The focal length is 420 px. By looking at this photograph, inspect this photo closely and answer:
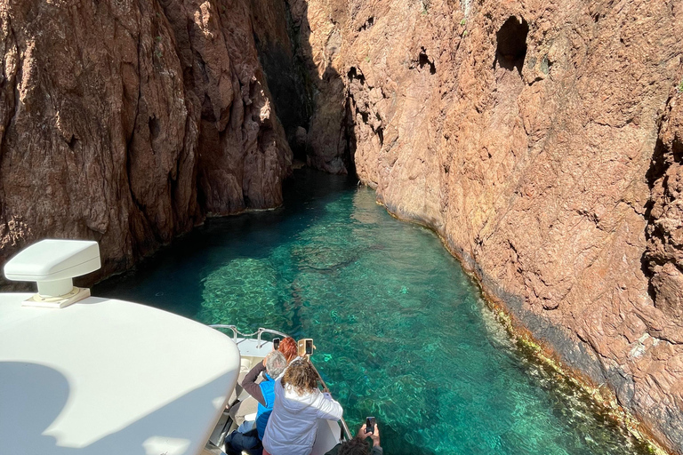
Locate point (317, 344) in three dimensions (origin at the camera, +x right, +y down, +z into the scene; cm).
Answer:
(-42, 211, 759)

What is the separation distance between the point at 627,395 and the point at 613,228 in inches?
93.8

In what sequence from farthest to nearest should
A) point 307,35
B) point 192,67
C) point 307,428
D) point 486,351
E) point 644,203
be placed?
point 307,35 > point 192,67 > point 486,351 > point 644,203 > point 307,428

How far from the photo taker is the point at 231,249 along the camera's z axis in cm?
1295

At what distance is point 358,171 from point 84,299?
23290mm

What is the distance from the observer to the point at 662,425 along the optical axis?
16.5ft

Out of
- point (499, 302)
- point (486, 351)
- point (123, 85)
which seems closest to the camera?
point (486, 351)

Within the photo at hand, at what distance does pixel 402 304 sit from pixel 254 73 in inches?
502

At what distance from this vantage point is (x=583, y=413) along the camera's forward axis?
18.9 feet

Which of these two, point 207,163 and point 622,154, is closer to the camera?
point 622,154

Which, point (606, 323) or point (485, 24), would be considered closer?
point (606, 323)

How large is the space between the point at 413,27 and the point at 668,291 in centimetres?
1711

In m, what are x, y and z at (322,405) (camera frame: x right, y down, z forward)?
(-0.15, 1.43, 3.37)

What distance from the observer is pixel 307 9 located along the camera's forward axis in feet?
109

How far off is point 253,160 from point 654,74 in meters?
14.3

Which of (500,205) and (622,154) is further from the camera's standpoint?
(500,205)

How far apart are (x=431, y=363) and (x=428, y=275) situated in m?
3.89

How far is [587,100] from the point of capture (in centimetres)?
698

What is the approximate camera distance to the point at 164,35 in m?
12.8

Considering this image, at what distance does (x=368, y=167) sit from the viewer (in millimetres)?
24594

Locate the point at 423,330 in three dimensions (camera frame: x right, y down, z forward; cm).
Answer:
(158, 197, 809)

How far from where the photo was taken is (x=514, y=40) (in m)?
10.4

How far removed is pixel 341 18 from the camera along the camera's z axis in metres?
31.2
